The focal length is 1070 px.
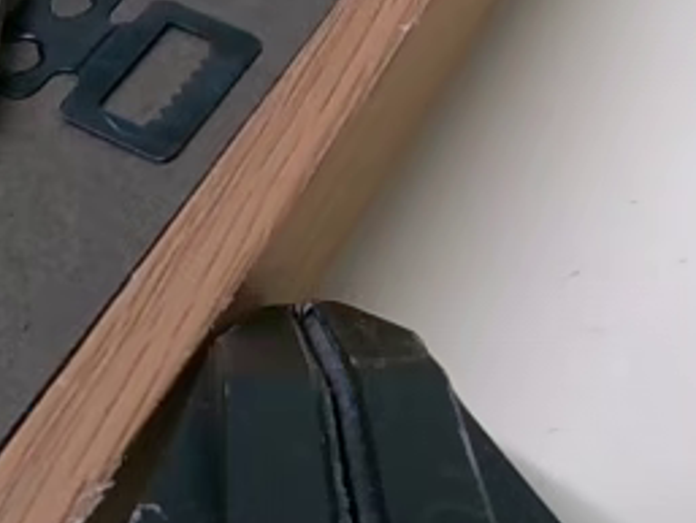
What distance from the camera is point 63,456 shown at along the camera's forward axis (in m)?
0.084

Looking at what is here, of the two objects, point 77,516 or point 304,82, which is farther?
point 304,82

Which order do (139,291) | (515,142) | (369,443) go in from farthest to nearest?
1. (515,142)
2. (139,291)
3. (369,443)

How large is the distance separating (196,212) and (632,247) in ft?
0.183

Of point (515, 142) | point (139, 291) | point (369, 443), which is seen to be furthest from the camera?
point (515, 142)

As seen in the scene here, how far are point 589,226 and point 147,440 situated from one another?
0.067m

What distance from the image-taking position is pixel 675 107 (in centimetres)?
14.3

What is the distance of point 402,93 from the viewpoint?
0.407 feet

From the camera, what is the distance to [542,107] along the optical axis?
0.145 meters

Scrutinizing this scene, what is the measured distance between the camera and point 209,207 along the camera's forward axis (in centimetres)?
10.1

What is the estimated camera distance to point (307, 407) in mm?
72

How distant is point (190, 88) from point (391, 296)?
0.034m

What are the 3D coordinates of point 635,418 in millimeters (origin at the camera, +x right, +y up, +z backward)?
(30, -17, -119)

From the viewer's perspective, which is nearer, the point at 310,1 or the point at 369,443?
the point at 369,443

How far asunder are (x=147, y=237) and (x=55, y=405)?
0.019 meters

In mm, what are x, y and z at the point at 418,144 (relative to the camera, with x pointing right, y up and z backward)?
(9, 15, -140)

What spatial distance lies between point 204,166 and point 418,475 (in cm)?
4.8

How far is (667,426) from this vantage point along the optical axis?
118 mm

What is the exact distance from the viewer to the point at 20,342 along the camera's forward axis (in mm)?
94

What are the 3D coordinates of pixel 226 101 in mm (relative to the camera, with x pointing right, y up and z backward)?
(-13, 17, -112)

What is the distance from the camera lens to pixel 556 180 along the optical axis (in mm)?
137

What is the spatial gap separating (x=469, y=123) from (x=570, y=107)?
1.3cm

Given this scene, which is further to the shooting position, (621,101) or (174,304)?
(621,101)
